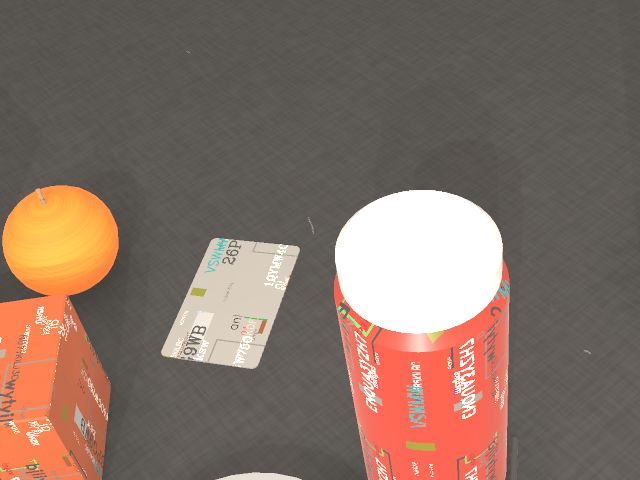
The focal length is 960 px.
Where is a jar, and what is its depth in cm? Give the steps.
Location: (426, 336)
Endpoints: (341, 335), (508, 335)
Size in pixels = 508 − 341 = 167 px
Actual size ≈ 6.0 cm
Depth = focal length × actual size ÷ size in pixels = 960 × 6.0 ÷ 167 = 34.5 cm
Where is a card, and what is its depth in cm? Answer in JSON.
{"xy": [232, 303], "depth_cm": 52.3}
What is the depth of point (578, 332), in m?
0.481
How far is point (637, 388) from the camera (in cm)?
45.4
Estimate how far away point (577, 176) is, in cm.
55.8
